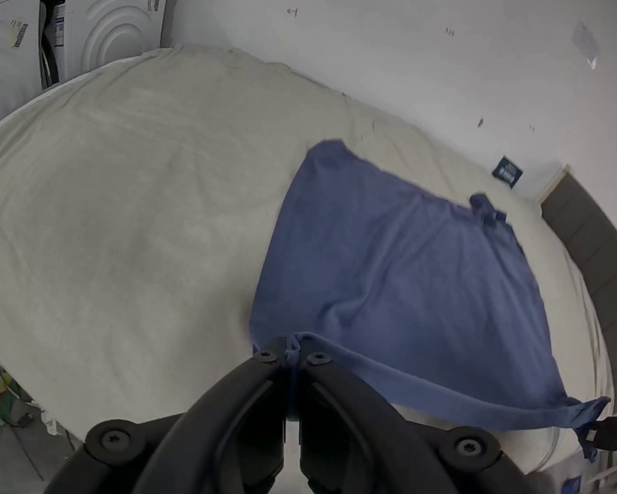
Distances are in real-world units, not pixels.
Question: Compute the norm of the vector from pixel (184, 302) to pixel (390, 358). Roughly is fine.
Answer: 9 in.

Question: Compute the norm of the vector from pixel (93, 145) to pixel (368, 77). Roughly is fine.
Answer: 41 in.

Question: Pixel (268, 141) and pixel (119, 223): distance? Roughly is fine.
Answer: 11 in.

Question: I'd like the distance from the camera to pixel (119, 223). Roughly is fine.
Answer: 9 in.

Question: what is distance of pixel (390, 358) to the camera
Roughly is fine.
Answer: 10 in.

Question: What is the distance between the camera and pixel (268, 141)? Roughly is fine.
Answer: 16 in.

